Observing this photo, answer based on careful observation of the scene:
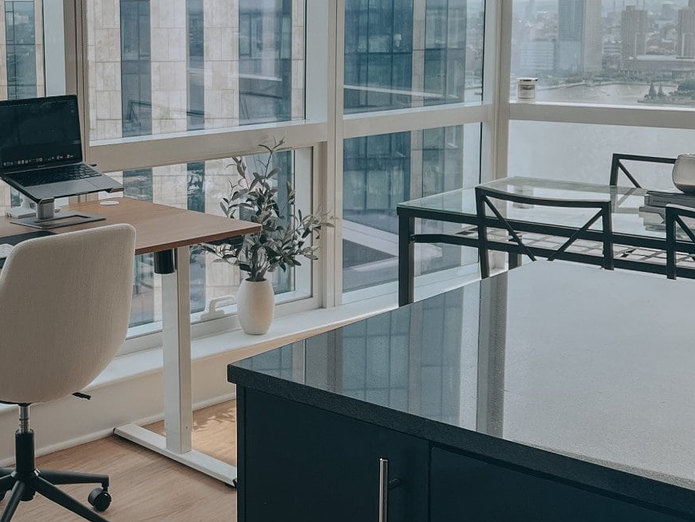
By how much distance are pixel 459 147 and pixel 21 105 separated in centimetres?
263

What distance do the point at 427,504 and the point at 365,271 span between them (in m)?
3.73

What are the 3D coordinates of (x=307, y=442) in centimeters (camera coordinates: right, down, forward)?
(-6, 24, 158)

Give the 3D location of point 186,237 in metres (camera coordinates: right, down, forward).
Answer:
(-0.46, -0.07, 3.30)

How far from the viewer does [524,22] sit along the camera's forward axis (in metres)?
5.49

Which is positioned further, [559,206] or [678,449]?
[559,206]

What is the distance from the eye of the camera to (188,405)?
3.70 metres

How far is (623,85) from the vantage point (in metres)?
5.31

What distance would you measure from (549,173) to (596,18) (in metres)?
0.74

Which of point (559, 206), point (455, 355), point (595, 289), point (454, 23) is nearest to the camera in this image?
point (455, 355)

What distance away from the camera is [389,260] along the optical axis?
17.3 feet

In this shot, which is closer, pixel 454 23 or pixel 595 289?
pixel 595 289

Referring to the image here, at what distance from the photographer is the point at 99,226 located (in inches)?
125

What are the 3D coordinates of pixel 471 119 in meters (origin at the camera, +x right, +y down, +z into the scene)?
(0.57, -0.66, 5.46)

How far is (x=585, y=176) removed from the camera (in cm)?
548

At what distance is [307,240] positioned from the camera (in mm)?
4897

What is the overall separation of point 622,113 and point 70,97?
9.03 feet

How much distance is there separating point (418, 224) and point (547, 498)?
12.9ft

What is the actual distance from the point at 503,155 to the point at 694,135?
851mm

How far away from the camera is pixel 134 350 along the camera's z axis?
13.8ft

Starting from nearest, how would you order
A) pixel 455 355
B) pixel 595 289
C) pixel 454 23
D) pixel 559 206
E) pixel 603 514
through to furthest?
pixel 603 514 → pixel 455 355 → pixel 595 289 → pixel 559 206 → pixel 454 23

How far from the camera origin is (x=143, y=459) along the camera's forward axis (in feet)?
12.2

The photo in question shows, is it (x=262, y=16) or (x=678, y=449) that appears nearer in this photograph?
(x=678, y=449)
